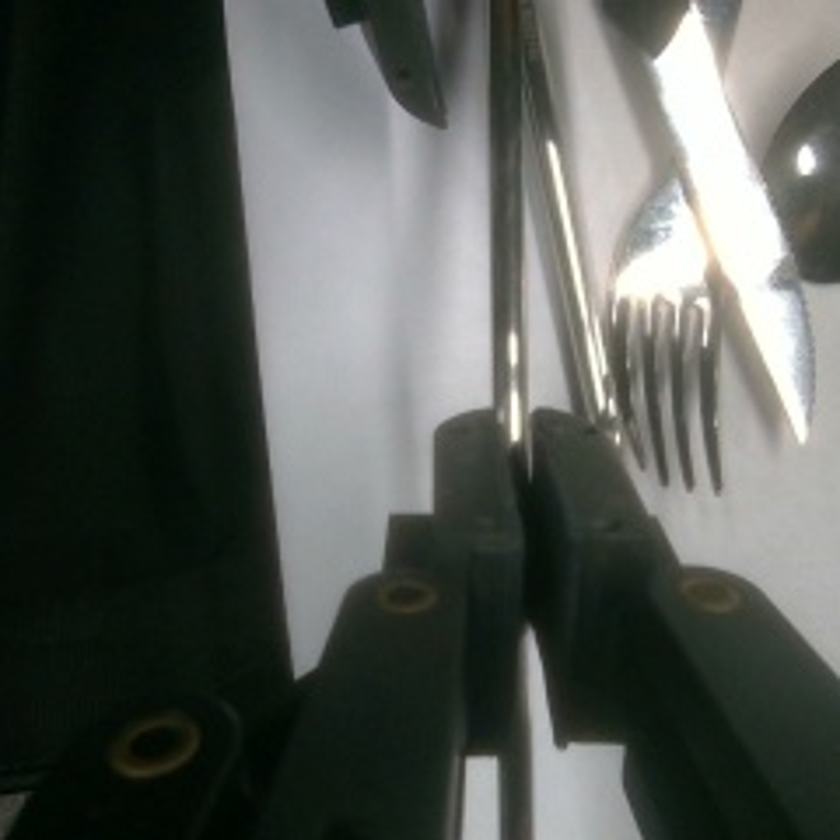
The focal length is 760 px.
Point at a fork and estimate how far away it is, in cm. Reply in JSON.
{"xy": [666, 306], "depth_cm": 15.9}
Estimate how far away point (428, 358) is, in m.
0.158
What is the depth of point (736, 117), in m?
0.164
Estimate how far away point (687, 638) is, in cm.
6.4
